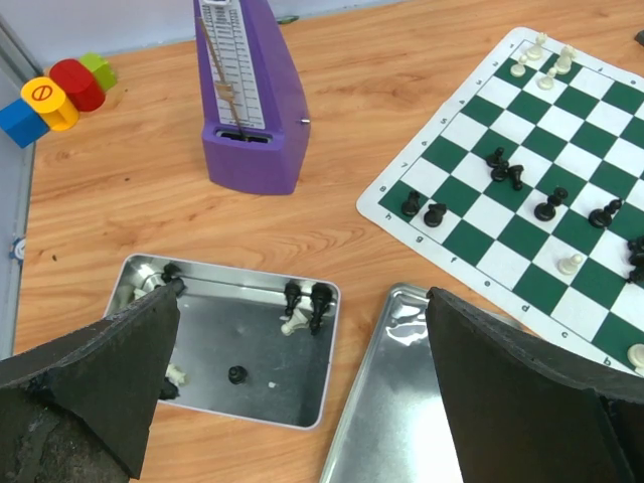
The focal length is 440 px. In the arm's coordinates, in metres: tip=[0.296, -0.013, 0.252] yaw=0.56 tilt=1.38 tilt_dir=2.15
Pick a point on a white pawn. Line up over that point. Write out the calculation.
White pawn: pixel (643, 354)
Spot straight below the gripper: (331, 402)
Gap right in the image ~ 0.258 m
Gap up in the image ~ 0.034 m
Image right, in the arm's axes = (cos(yaw), sin(yaw)) = (cos(0.56), sin(0.56)) = (0.847, 0.531)
Image up, in the arm's axes = (-sin(yaw), cos(yaw)) = (-0.531, 0.847)
Move = gap right * image right + gap up * image up = 0.258 * (0.847, 0.531) + 0.034 * (-0.531, 0.847) = (0.200, 0.166) m
Goal = tip + move = (0.296, -0.013) + (0.200, 0.166) = (0.496, 0.153) m
Length of the move = sqrt(0.200**2 + 0.166**2) = 0.260 m
Lined up to begin with (within 0.02 m)? 0.260 >= 0.02, so no
